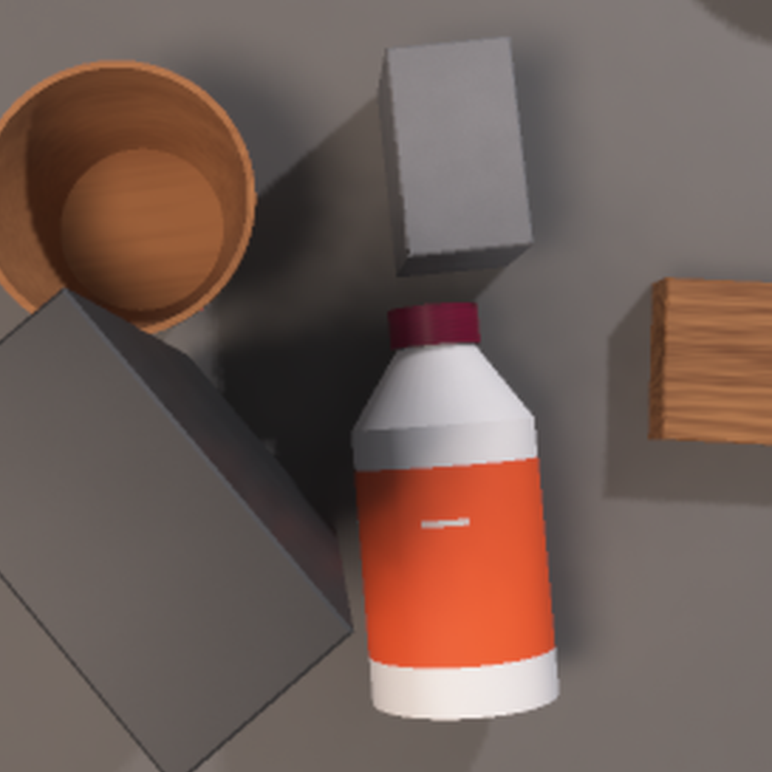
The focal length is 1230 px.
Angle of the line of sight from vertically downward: 4°
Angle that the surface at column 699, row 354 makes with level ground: 0°
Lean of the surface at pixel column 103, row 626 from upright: 90°
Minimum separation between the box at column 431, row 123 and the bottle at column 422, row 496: 1.4 cm
